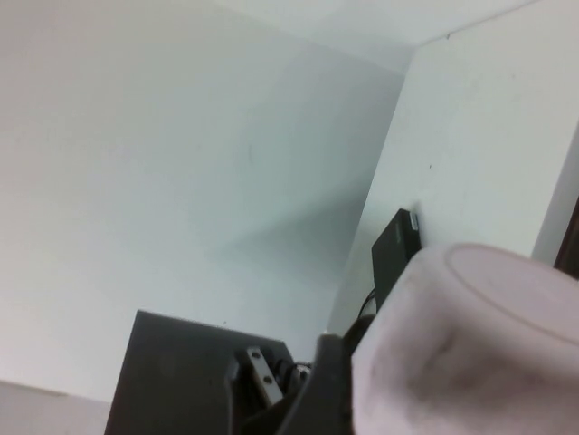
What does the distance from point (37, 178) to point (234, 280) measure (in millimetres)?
421

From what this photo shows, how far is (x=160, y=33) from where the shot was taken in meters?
1.018

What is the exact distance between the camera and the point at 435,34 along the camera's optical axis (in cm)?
95.4

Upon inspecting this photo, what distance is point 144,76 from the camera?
101.7cm

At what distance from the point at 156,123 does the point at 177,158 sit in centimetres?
7.4

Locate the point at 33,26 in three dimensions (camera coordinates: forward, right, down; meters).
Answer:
(0.955, -0.431, -0.342)

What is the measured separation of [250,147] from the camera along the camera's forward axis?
1101 mm

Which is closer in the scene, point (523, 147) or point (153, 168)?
point (523, 147)

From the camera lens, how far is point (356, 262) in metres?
1.115

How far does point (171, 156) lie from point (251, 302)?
0.346 metres

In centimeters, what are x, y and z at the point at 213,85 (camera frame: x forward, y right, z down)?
(106.0, -13.3, -26.8)

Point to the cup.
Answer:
(470,349)

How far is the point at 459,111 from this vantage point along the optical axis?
85.5cm

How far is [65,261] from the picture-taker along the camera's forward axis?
3.370ft

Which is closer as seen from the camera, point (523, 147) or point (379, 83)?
point (523, 147)

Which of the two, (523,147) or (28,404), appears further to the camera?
(28,404)

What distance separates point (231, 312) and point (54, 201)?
0.406 metres

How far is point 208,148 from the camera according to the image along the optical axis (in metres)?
1.073
